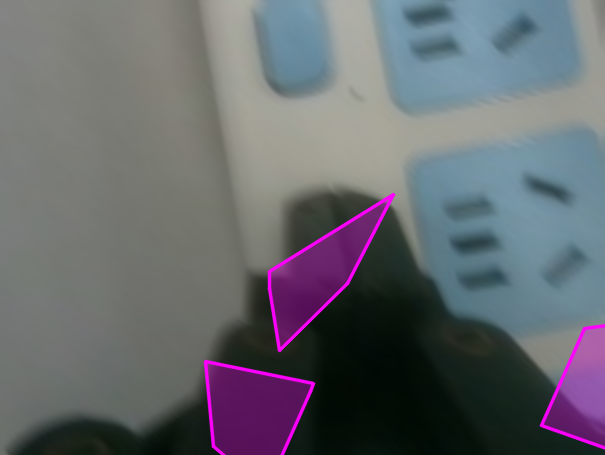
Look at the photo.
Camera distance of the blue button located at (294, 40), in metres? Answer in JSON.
{"estimate_m": 0.108}
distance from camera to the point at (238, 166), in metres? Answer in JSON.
{"estimate_m": 0.111}
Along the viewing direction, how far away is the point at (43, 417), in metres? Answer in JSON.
{"estimate_m": 0.141}
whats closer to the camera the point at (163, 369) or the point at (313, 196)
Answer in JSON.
{"estimate": "point at (313, 196)"}
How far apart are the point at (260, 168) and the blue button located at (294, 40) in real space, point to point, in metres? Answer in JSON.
{"estimate_m": 0.024}
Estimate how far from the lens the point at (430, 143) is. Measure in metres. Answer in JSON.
{"estimate_m": 0.108}
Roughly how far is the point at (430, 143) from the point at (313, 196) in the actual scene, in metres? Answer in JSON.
{"estimate_m": 0.023}
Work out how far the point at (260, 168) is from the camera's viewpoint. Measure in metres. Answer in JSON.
{"estimate_m": 0.110}
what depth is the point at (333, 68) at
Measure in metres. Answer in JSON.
{"estimate_m": 0.109}
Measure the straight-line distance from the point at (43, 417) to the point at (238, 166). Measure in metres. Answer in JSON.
{"estimate_m": 0.080}
